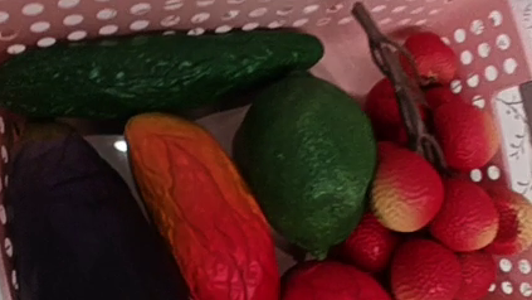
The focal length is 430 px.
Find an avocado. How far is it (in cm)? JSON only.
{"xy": [304, 148], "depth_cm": 17.6}
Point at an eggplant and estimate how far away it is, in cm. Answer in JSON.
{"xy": [103, 293], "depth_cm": 15.1}
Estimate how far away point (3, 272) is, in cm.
16.2
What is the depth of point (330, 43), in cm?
24.5
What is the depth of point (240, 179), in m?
0.193
